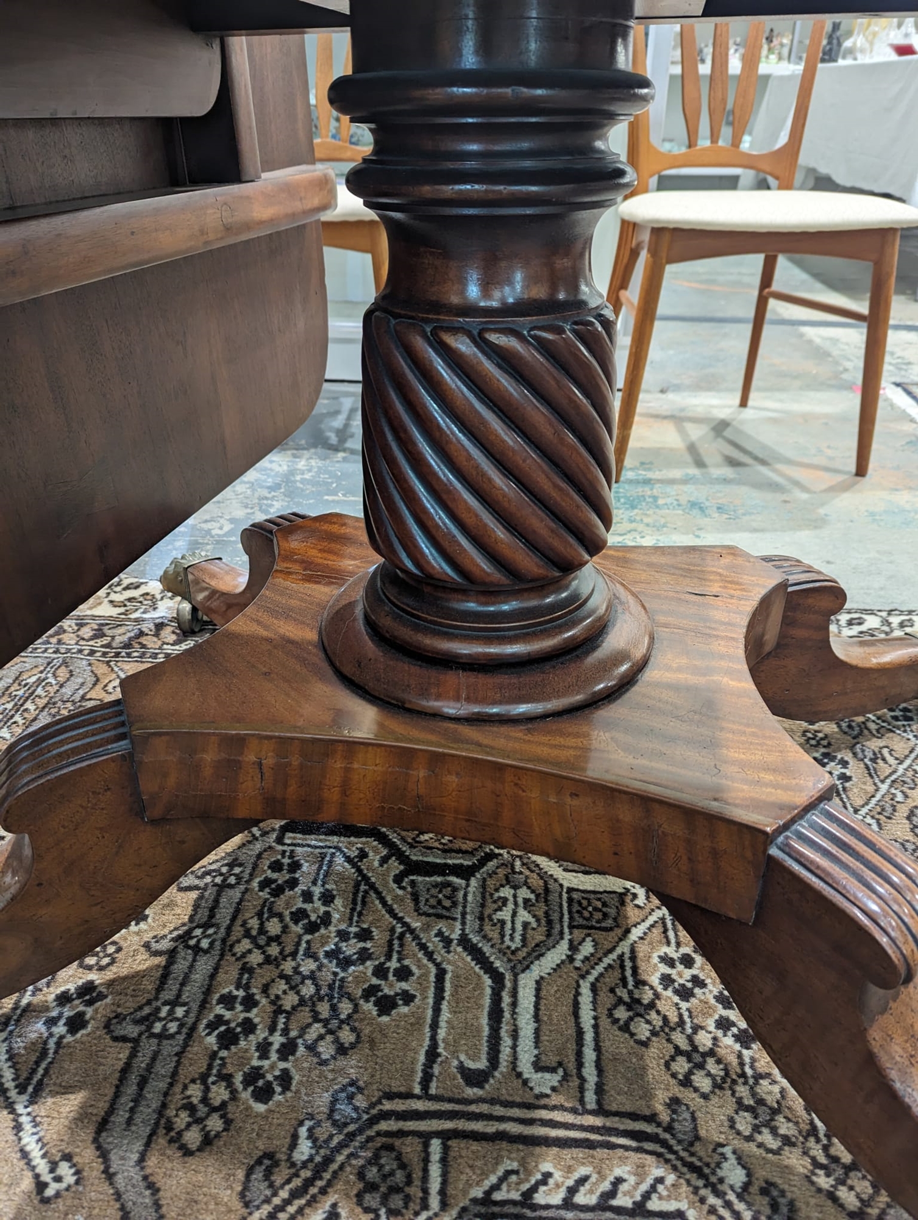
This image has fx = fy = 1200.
Which is nearest the camera out of the circular base molding seen at [489, 681] and the chair leg seen at [640, 341]? Tell me briefly. The circular base molding is closer to the camera.
For this image, is the camera closer to the spot at [69, 132] or not, when compared with the spot at [868, 696]? Write 1 for yes and 0 for no. 1
Find the distance between the circular base molding seen at [489, 681] and the chair leg seen at [640, 341]. Round it. Tell me briefly. Roughly 1.04 m in a straight line.
I want to know how far the spot at [629, 713] is from the camera. Round it. Tell me briefly. 0.92 m from the camera.
